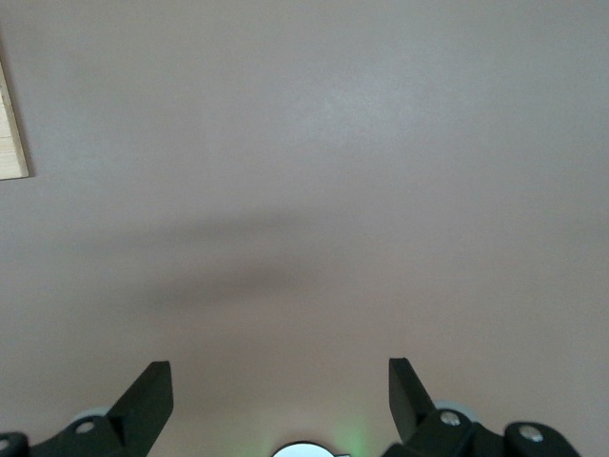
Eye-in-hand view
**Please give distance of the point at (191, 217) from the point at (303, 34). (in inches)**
13.4 inches

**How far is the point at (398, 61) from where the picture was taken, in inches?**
22.3 inches

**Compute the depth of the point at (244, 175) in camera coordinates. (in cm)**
60.2 centimeters

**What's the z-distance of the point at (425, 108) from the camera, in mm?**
580 millimeters

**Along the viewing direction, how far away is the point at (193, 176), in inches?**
23.7 inches

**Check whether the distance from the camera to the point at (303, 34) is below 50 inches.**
yes

